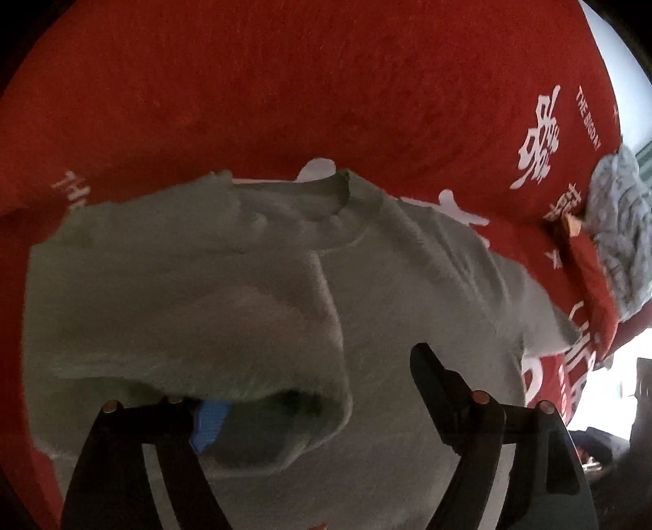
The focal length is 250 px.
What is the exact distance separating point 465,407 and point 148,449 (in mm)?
157

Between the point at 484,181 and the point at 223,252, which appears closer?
the point at 223,252

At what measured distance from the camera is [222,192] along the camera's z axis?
172mm

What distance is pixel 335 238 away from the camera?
198 mm

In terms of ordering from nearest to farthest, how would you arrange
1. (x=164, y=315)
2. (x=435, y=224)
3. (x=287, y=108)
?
1. (x=164, y=315)
2. (x=287, y=108)
3. (x=435, y=224)

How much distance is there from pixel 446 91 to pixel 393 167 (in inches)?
4.00

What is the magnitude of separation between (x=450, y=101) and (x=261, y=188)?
0.19 meters

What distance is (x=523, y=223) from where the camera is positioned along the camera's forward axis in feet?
1.38

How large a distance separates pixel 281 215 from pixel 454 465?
242 mm

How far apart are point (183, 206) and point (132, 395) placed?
134 mm

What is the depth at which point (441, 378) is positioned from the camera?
0.283 feet

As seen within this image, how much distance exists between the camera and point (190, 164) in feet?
0.58

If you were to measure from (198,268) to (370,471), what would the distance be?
0.17 m

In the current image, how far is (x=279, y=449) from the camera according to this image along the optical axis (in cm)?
11.0

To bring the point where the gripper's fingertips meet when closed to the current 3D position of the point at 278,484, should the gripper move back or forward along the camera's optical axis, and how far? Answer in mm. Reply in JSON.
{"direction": "back", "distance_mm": 29}

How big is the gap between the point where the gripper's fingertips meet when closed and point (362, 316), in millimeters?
50

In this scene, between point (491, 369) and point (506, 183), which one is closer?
point (491, 369)

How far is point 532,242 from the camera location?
423 mm

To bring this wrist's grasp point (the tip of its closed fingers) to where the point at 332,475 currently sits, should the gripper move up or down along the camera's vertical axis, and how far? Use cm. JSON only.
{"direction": "down", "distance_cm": 8.1}

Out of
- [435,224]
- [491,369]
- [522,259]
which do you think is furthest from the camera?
[522,259]

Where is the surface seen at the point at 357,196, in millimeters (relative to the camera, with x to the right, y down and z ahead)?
(27, -74, 224)

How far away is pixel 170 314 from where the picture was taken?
0.12 meters

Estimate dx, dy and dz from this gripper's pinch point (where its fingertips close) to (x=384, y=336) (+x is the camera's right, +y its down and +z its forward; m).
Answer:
(0.040, 0.007, 0.041)

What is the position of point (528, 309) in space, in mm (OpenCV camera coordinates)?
(277, 45, 267)

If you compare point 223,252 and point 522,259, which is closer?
point 223,252

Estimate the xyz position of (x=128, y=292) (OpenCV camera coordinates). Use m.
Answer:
(-0.125, 0.010, 0.121)

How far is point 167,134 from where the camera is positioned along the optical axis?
138 mm
